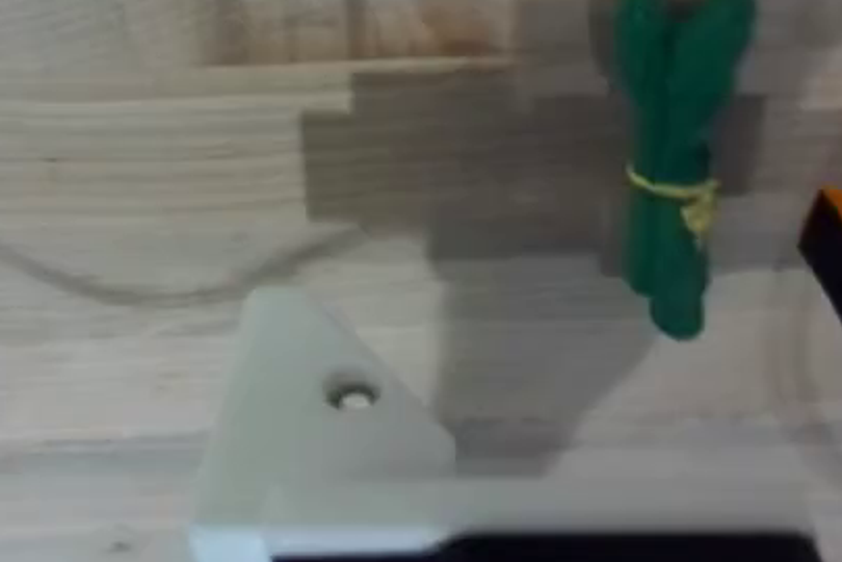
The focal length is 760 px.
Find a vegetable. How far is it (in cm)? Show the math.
Position in the image: (676, 152)
Edges: (685, 7), (685, 338)
Apparent span = 338 - 7 = 331 px
Physical span: about 9.8 cm
Depth = focal length * physical span / apparent span = 760 * 9.8 / 331 = 22.5 cm
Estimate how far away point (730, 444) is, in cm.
28.1
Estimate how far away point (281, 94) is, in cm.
21.6
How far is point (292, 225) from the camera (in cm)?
23.3
